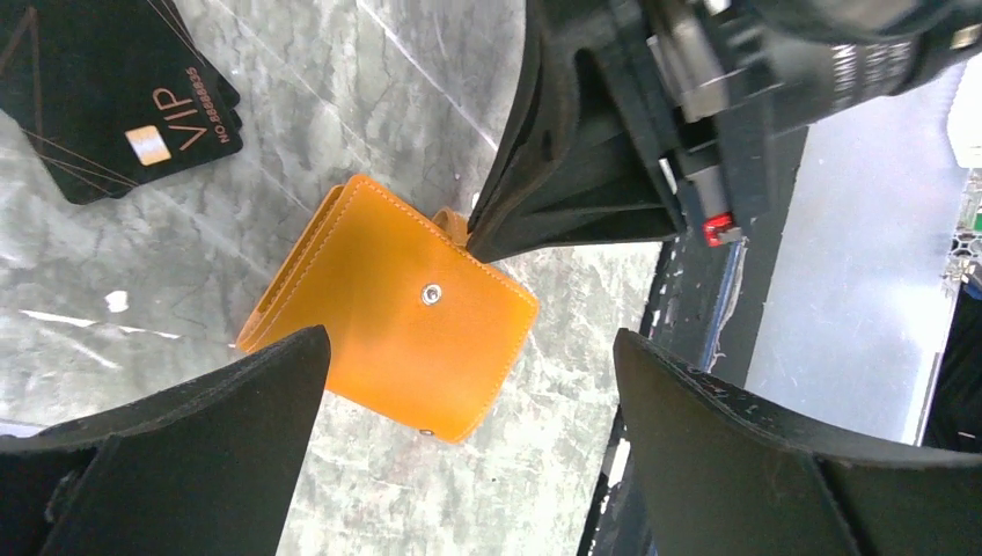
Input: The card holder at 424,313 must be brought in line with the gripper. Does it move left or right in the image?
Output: right
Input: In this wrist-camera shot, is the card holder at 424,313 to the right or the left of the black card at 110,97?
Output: right
